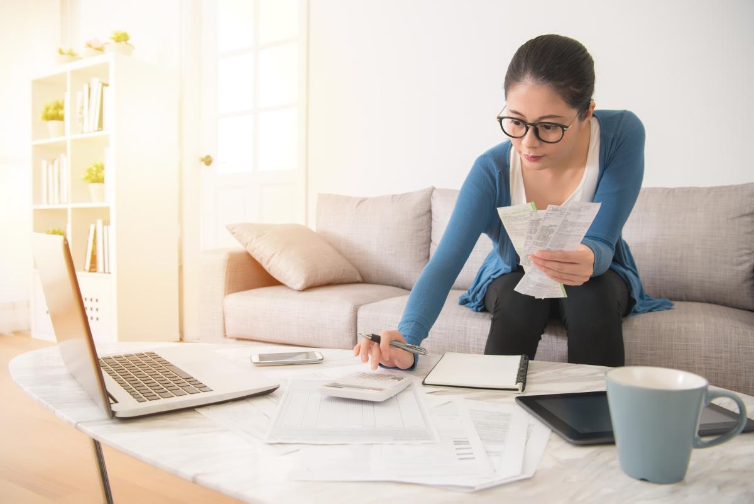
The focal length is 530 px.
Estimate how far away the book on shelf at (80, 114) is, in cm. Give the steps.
Opposite edges: (80, 90), (80, 133)
True size: about 24.7 cm
Size in the image = 133 - 90 = 43 px
Distance = focal length * true size / size in the image = 530 * 24.7 / 43 = 304.4 cm
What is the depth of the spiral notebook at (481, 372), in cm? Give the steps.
Opposite edges: (426, 375), (526, 382)
True size: about 16.4 cm
Size in the image = sqrt((526 - 426)^2 + (382 - 375)^2) = 100 px
Distance = focal length * true size / size in the image = 530 * 16.4 / 100 = 86.9 cm
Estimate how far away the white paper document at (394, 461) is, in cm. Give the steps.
Opposite edges: (296, 479), (472, 420)
True size: about 19.2 cm
Size in the image = sqrt((472 - 296)^2 + (479 - 420)^2) = 186 px
Distance = focal length * true size / size in the image = 530 * 19.2 / 186 = 54.7 cm
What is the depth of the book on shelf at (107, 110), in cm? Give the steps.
Opposite edges: (107, 85), (106, 130)
True size: about 25.5 cm
Size in the image = sqrt((107 - 106)^2 + (130 - 85)^2) = 45 px
Distance = focal length * true size / size in the image = 530 * 25.5 / 45 = 300.3 cm
